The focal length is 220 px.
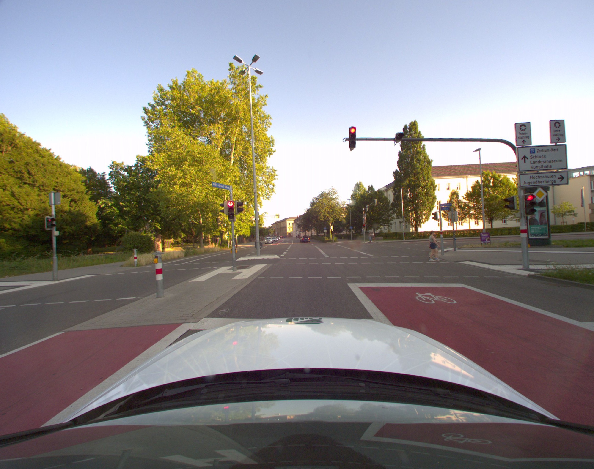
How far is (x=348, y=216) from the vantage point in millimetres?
52117

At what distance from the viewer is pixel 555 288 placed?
6061mm

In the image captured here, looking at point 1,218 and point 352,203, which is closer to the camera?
point 1,218

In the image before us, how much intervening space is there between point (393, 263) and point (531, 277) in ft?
16.6

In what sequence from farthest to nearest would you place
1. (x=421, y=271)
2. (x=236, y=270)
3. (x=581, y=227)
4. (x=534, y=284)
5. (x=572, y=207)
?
(x=572, y=207)
(x=581, y=227)
(x=236, y=270)
(x=421, y=271)
(x=534, y=284)

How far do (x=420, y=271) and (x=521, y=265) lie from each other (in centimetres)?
455

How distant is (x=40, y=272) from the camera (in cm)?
1446

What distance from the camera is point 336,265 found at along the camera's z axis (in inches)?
445

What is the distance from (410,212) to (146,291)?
4028cm

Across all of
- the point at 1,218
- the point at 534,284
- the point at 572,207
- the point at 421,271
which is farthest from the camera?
the point at 572,207

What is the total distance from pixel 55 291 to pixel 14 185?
3066cm

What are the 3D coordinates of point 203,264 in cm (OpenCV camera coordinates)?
(-621, 199, 1418)

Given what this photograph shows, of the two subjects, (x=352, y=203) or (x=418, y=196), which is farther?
(x=352, y=203)

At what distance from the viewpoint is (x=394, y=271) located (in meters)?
9.11

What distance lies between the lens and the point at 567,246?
50.7 ft

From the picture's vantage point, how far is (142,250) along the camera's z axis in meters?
30.4

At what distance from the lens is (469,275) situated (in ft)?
26.5

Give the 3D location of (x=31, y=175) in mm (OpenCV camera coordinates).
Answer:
(-31831, -6735, 26268)

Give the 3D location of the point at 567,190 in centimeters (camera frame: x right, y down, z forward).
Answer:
(5830, -924, 4871)

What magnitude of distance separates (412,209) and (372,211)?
900 cm

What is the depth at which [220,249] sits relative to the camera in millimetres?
30782

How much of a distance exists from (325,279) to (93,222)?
119ft

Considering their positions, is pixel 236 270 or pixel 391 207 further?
pixel 391 207
